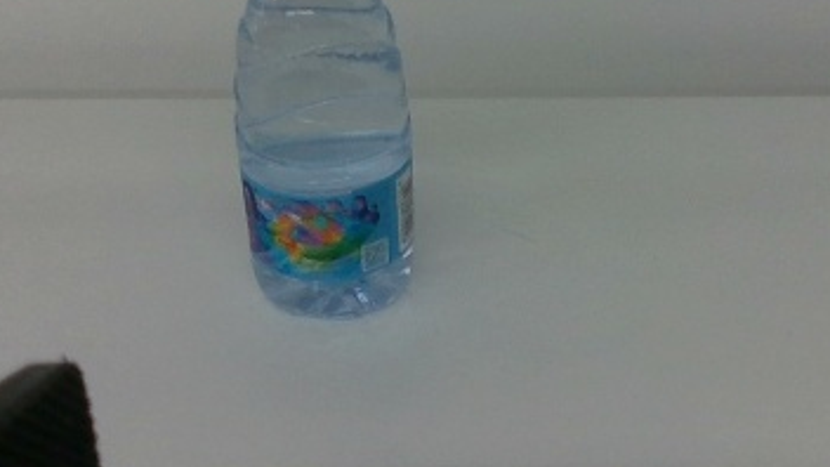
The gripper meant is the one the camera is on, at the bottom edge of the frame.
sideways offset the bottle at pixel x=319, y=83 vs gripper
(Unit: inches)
2.3 in left
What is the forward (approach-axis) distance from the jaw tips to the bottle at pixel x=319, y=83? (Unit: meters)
0.249 m
